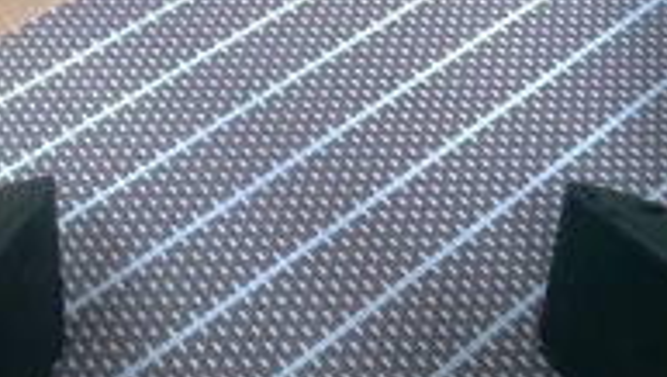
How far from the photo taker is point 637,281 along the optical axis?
0.262 ft

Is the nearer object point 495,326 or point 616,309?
point 616,309

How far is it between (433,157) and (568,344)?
0.122ft

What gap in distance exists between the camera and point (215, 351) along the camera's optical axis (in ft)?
0.334

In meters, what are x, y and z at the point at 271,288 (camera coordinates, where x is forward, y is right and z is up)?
(0.108, -0.009, -0.014)

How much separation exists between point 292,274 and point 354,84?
36 millimetres

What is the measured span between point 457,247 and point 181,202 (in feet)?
0.137

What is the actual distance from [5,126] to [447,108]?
0.072m

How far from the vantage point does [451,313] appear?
10.9cm

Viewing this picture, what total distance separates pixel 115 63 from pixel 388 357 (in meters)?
0.066

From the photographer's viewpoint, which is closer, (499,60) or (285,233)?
(285,233)

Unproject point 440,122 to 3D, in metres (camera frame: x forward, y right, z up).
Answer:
(0.125, 0.017, 0.011)

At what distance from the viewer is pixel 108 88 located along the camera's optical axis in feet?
0.399

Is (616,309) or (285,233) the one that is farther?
(285,233)

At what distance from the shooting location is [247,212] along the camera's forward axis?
11.3 cm

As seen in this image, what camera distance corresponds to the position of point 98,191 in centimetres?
11.2

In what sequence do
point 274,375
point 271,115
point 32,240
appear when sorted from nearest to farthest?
point 32,240, point 274,375, point 271,115

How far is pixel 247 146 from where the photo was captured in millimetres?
119

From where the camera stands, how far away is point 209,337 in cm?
10.3

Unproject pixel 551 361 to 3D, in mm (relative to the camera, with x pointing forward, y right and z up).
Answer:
(107, 29, -24)

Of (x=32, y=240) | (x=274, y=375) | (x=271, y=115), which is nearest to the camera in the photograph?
(x=32, y=240)

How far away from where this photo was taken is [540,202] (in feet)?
0.393

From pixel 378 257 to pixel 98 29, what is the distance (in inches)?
2.47
